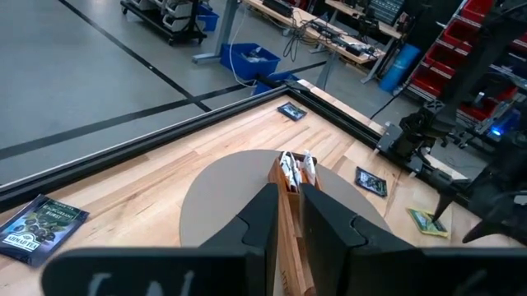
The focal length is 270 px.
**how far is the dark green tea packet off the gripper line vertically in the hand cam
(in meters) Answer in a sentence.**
The TCP, moving up or down in the tool frame to center on the dark green tea packet, needs to go 0.132 metres down.

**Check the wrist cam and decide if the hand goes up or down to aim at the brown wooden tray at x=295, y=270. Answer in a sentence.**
In the gripper's camera frame, the direction toward the brown wooden tray is down.

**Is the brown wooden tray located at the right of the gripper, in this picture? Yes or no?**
Yes.

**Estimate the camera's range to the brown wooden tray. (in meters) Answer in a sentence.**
The image puts the brown wooden tray at a depth of 0.326 metres.

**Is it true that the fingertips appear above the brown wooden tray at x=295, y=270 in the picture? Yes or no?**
Yes.

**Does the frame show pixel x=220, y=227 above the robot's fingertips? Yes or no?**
No.

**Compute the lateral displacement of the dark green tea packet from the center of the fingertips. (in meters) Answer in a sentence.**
The left/right displacement of the dark green tea packet relative to the tool tip is 0.270 metres left.

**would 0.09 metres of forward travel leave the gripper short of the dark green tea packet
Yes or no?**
Yes.

